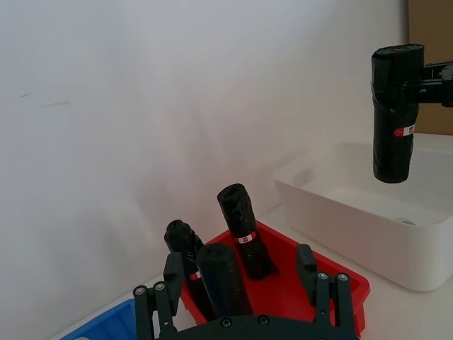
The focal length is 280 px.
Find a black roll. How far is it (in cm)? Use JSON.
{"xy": [233, 198], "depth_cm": 39.2}
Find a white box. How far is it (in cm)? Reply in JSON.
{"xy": [393, 228], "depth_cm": 32.7}
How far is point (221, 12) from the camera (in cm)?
51.0
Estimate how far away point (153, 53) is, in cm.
46.6
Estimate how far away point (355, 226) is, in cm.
38.1
